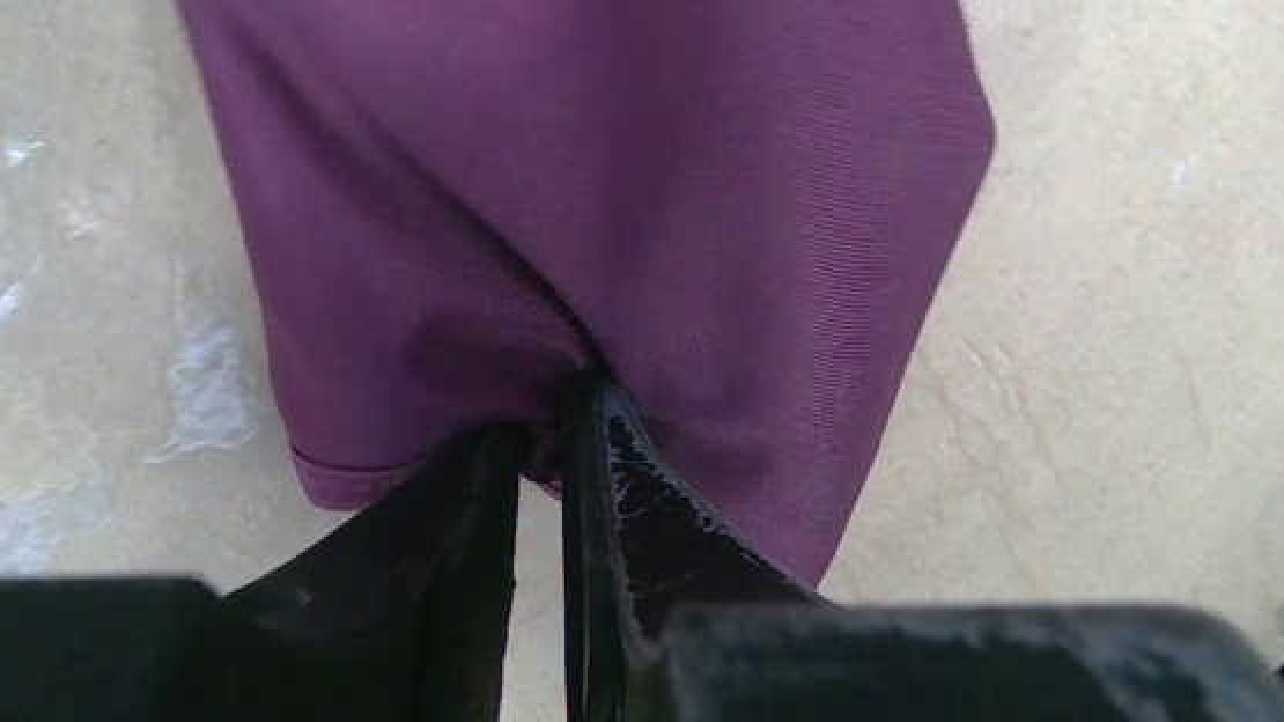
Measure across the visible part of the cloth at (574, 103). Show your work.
Real size: about 10.2 cm
Edge pixels: (202, 74), (991, 137)
Size in pixels = sqrt((991 - 202)^2 + (137 - 74)^2) = 792 px
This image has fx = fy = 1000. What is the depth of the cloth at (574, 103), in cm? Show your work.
Depth = focal length * real size / size in pixels = 1000 * 10.2 / 792 = 12.9 cm
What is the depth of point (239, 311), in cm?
13.4
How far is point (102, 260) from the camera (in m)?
0.126
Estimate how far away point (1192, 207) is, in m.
0.176
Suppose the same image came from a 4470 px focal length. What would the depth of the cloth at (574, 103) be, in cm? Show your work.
Depth = focal length * real size / size in pixels = 4470 * 10.2 / 792 = 57.6 cm
